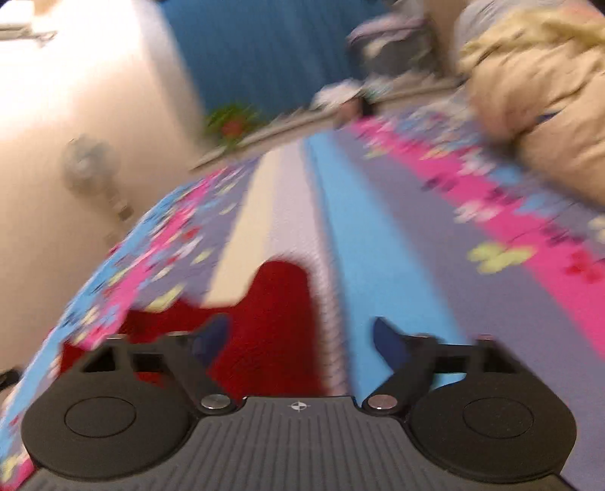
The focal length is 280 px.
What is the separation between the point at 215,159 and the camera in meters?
1.796

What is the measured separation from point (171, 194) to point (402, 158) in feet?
3.645

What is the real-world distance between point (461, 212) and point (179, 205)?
993 mm

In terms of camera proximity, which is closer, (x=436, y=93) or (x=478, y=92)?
(x=478, y=92)

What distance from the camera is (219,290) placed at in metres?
0.432

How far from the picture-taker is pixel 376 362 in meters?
0.237

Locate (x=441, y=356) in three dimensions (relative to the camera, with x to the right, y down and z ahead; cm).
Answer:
(4.5, 3.3, 7.7)

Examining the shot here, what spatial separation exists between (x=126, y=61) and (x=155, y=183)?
3.205ft

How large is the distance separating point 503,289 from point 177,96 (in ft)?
7.387

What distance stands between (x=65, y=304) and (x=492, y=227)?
6.382ft

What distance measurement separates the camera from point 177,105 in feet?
5.675

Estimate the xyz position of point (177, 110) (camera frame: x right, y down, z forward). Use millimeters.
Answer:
(-873, -1027, 1717)

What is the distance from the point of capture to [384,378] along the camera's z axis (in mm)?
219

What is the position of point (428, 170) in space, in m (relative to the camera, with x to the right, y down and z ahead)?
(0.286, -0.182, 0.560)

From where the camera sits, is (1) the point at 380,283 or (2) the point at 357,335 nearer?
(2) the point at 357,335

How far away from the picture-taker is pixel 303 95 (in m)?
2.114

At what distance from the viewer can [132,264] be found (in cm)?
70.1

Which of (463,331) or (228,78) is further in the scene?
(228,78)

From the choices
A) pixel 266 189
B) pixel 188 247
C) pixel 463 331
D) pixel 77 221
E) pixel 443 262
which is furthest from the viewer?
pixel 77 221

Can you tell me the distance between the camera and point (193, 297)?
1.444ft

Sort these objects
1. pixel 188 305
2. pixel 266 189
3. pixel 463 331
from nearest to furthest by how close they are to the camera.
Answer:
pixel 463 331 < pixel 188 305 < pixel 266 189

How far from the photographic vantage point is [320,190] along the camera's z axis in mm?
647

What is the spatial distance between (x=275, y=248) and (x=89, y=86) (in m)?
2.160
